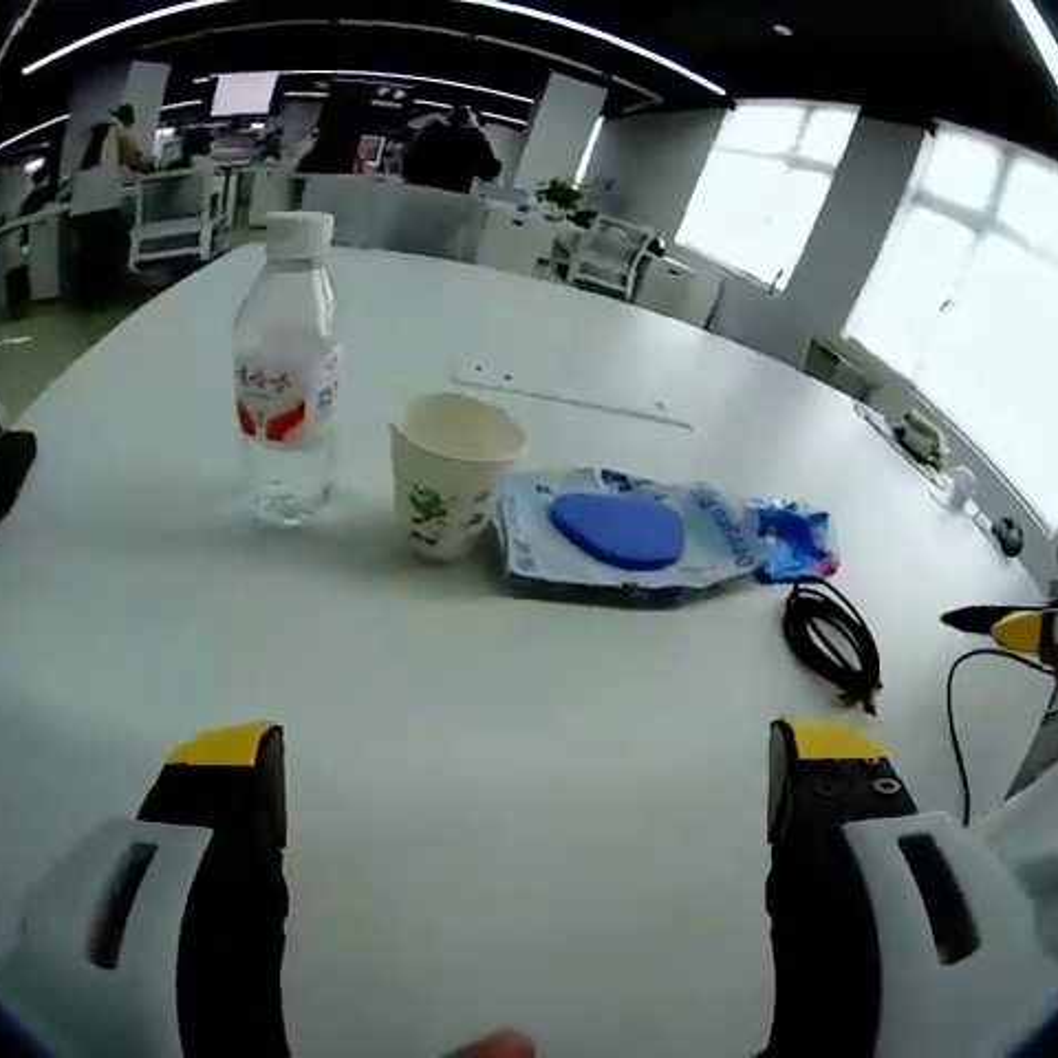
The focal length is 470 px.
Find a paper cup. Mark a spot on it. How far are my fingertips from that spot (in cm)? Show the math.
Where the fingertips would meet: at (518, 703), depth ≈ 12.4 cm
Paper cup: at (452, 472), depth ≈ 22.4 cm
Ahead = object depth − fingertip depth = 22.4 − 12.4 = 10.0 cm
Right of the fingertips ≈ -3.4 cm
Down from the fingertips ≈ -7.5 cm
Distance = √(ahead² + right² + down²) = √(10.0² + (-3.4)² + (-7.5)²) = 13.0 cm
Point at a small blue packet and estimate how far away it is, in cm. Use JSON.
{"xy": [792, 534], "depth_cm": 39.9}
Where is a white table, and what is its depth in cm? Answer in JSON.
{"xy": [470, 684], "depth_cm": 21.9}
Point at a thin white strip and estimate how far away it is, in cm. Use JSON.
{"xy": [569, 397], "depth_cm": 49.2}
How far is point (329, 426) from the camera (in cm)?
22.7
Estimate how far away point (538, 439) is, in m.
0.407
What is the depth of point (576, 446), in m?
0.418
